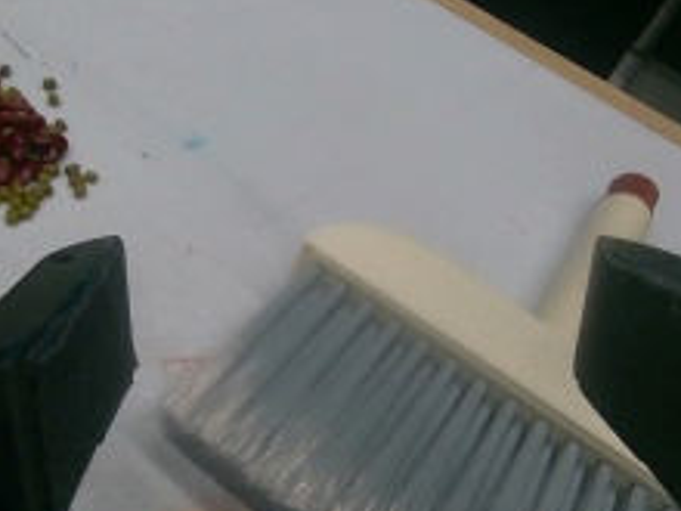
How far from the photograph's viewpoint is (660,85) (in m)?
1.626

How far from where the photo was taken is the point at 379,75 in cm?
35.3

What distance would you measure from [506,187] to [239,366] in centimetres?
17.5

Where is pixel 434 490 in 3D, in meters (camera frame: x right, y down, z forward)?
(0.024, 0.060, 0.172)

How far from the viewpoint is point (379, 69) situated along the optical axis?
14.13 inches

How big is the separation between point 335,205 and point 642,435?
0.594ft

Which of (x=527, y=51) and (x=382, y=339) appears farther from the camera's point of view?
(x=527, y=51)

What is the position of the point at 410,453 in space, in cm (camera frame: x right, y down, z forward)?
(1.8, 5.3, 17.9)

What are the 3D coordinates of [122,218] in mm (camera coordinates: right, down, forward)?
(-71, -12, 214)

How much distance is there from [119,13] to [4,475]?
0.290 meters

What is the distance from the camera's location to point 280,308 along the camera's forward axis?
206mm

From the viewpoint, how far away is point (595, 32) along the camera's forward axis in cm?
168.7

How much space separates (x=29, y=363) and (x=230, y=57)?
0.889 feet

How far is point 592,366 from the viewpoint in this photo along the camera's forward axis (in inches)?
3.79

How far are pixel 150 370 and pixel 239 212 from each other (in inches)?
3.02

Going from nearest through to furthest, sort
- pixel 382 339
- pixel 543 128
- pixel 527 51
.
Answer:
1. pixel 382 339
2. pixel 543 128
3. pixel 527 51

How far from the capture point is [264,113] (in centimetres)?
29.0

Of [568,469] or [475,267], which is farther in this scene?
[475,267]

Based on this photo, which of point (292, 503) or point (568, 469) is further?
point (568, 469)

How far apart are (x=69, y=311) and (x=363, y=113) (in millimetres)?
259

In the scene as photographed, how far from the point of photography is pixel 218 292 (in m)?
0.205

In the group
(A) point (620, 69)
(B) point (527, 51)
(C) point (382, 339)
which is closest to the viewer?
(C) point (382, 339)

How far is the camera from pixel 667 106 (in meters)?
1.642
